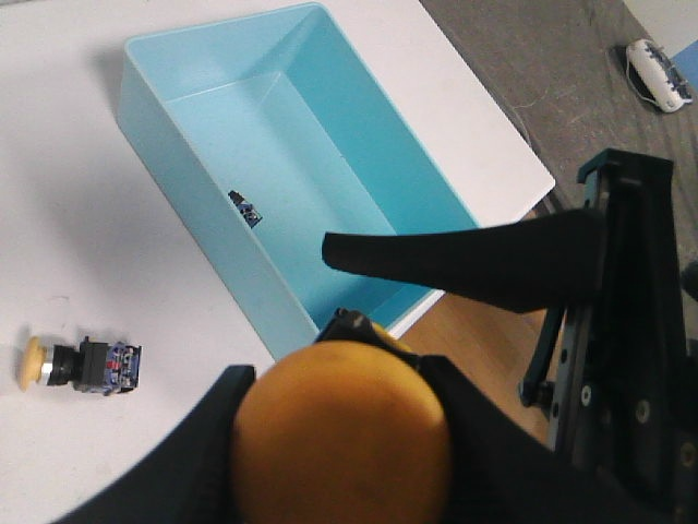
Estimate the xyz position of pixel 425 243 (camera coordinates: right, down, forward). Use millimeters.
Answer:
(26, 1, 184)

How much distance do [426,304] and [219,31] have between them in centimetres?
32.4

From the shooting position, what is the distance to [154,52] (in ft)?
1.510

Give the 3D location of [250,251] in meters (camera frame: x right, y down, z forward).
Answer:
(-0.082, 0.009, 0.446)

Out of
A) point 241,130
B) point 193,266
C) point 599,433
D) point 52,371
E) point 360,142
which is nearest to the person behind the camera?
point 599,433

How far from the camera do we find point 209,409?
0.328ft

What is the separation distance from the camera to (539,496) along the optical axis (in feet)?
0.242

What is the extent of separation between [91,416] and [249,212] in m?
0.220

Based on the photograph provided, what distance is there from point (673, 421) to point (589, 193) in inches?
3.59

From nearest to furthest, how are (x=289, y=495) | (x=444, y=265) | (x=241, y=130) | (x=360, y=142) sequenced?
(x=289, y=495) < (x=444, y=265) < (x=241, y=130) < (x=360, y=142)

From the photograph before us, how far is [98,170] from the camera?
19.22 inches

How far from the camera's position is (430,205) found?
598mm

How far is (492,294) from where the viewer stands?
17.4cm

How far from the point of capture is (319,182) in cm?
60.9

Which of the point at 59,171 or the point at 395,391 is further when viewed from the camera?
the point at 59,171

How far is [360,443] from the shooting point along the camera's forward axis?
0.306ft

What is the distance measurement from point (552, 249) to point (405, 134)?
0.435 metres

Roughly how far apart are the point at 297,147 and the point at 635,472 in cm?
51.6

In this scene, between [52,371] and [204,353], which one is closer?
[52,371]

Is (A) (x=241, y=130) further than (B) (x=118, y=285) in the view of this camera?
Yes

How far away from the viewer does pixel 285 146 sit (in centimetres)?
60.1

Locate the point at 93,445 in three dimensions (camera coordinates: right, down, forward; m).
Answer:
(-0.193, 0.155, 0.410)

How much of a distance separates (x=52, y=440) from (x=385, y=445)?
39.3 cm
